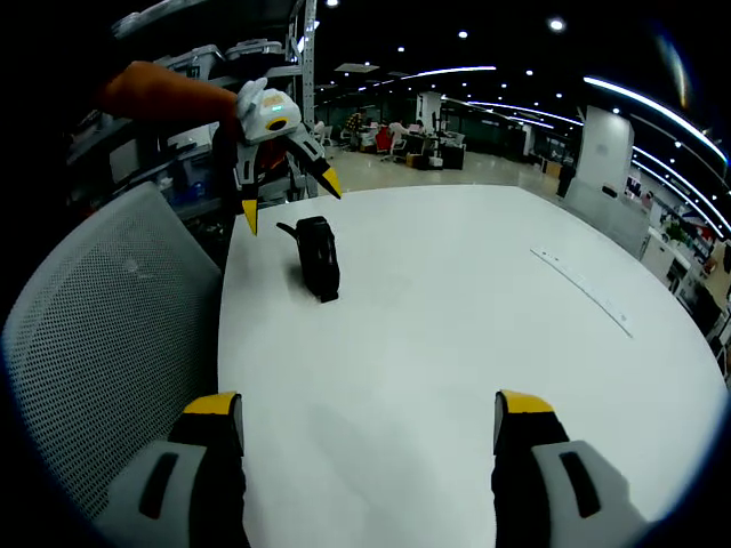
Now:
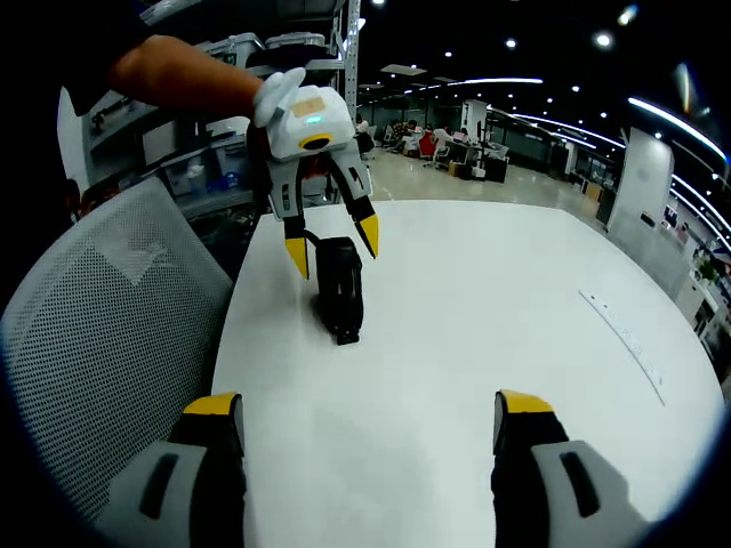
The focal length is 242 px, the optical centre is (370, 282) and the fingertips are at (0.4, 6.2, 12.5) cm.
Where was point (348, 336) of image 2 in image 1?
[329, 295]
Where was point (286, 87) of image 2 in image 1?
[256, 89]
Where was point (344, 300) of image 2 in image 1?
[324, 266]
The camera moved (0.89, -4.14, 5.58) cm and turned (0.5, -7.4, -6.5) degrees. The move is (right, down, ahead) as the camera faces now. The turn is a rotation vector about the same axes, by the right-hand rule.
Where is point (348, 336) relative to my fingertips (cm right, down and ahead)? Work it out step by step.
Match in image 1: (329, 295)
Lens distortion: small
Without the rotation = (329, 295) rotated by (-0.5, 7.4, 6.5) degrees = (359, 294)
Disparity in y = 294 − 336 = -42 px
Pixels from centre = 294 − 282 = 12 px
Depth = (focal length × move down − pixels from centre × move ahead) ÷ disparity = (242 × (-4.14) − 12 × 5.58) ÷ (-42) = (-1001.88 − 66.96) ÷ (-42) = -1068.84 ÷ (-42) = 25.4 cm
Right of the camera = (x − centre x) × depth ÷ focal length = (348 − 370) × 25.4 ÷ 242 = -2.3 cm
Down from the camera = (y − centre y) × depth ÷ focal length = (336 − 282) × 25.4 ÷ 242 = 5.7 cm
From the fingertips = (right, down, depth) − fingertips = (-2.3, 5.7, 25.4) − (0.4, 6.2, 12.5) = (-2.7, -0.5, 12.9) cm
Would closing now pinch that exact spot? no
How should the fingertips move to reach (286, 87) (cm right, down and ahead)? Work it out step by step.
Match in image 1: (256, 89)
Lens distortion: too large to triangulate
Estimated depth ≈ 14.2 cm
Right of the camera ≈ -7.0 cm
Down from the camera ≈ -16.1 cm
From the fingertips = (right, down, depth) − fingertips = (-7.0, -16.1, 14.2) − (0.4, 6.2, 12.5) = (-7.4, -22.3, 1.7) cm
Would closing now pinch that exact spot? no
